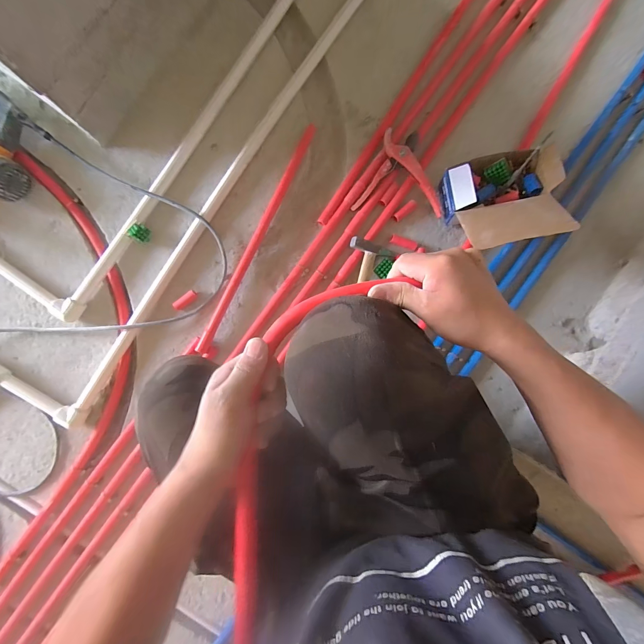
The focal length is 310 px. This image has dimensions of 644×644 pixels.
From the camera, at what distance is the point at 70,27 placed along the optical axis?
1.612 feet

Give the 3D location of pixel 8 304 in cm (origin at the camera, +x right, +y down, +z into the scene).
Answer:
(-66.9, -3.7, 66.4)

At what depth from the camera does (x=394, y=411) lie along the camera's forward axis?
24.4 cm

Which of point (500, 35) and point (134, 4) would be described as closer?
point (134, 4)

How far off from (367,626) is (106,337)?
69.6cm

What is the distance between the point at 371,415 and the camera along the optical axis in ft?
0.807

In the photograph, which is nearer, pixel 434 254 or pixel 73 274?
pixel 434 254

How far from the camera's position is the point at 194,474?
27.1 centimetres

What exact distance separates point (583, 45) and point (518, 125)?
0.246 m

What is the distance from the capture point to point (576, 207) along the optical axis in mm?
711

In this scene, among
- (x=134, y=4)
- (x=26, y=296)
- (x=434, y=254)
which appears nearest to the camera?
(x=434, y=254)

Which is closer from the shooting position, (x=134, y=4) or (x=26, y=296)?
(x=134, y=4)

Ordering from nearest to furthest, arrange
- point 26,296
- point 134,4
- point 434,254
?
point 434,254
point 134,4
point 26,296

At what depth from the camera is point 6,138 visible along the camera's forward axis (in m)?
0.620

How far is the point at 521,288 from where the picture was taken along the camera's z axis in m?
0.713

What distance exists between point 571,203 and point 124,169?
3.273 feet

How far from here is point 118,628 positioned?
0.250 m

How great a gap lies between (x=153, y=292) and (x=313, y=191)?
0.415 m

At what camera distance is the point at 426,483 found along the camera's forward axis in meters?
0.277

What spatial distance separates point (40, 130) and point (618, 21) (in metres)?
1.300

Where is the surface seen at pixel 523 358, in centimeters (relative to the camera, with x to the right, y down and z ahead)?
(18.4, 3.4, 28.5)

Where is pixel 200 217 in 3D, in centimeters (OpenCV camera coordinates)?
(-25.8, -22.0, 65.8)

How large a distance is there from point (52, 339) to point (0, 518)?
0.389 m
